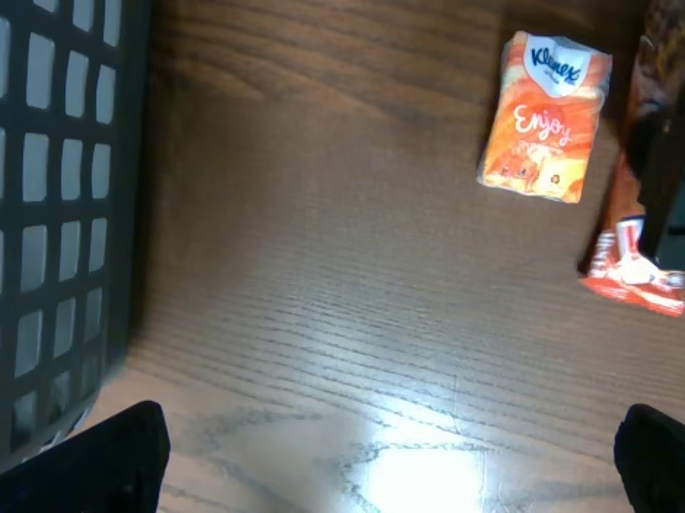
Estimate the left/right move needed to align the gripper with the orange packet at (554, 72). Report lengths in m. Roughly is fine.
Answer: Right: 0.08 meters
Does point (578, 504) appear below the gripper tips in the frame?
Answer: Yes
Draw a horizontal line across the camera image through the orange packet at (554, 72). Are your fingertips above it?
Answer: No
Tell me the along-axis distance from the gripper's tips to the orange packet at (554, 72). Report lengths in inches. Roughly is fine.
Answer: 7 inches
